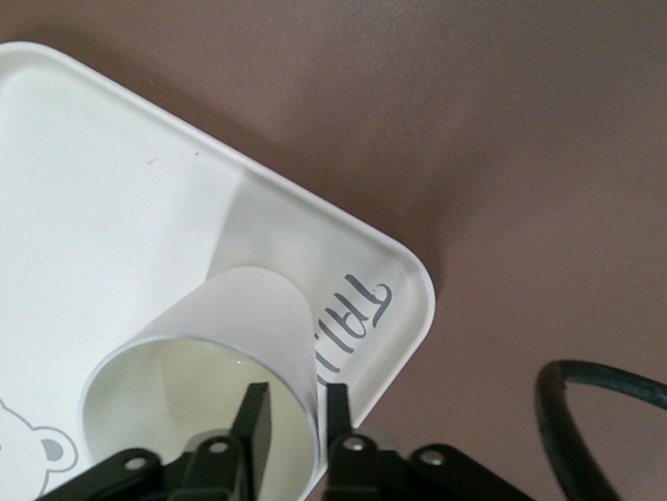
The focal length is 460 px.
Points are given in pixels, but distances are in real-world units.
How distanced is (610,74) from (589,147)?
2.9cm

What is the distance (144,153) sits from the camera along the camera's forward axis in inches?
7.72

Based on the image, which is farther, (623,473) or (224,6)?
(623,473)

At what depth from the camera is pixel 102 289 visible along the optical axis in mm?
220

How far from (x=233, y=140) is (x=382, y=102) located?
0.065m

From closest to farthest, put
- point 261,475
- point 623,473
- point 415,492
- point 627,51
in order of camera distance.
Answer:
point 415,492 < point 261,475 < point 627,51 < point 623,473

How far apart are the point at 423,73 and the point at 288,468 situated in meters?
0.156

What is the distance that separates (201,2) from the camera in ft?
0.585

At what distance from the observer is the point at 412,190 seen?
0.649 ft

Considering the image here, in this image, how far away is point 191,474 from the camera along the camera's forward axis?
0.350ft

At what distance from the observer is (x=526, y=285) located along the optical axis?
0.209 m

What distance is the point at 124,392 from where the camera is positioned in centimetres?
15.4

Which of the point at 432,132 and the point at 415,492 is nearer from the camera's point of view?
the point at 415,492

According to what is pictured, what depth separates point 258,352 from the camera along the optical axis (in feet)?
0.446

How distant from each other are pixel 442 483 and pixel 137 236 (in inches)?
6.59

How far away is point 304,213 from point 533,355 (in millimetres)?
128

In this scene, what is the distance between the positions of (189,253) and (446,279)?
4.66 inches

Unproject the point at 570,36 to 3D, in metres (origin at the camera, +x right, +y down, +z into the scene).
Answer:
(0.091, -0.083, 0.175)

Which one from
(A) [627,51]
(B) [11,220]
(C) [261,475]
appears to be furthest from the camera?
(B) [11,220]

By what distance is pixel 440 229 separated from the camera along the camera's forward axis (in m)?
0.203

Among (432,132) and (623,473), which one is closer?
(432,132)

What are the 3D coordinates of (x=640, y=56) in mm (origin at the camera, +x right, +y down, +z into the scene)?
(118, -75, 176)

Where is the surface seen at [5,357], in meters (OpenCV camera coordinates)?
(-0.172, 0.056, 0.237)
